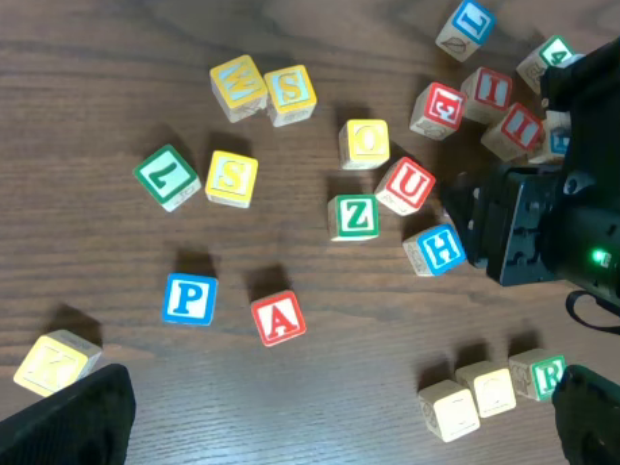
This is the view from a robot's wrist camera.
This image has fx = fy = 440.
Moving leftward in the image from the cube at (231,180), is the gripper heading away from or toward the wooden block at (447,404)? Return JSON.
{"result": "away from"}
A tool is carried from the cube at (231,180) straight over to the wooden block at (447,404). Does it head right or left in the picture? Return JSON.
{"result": "right"}
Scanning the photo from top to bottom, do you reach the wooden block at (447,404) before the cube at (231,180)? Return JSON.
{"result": "no"}
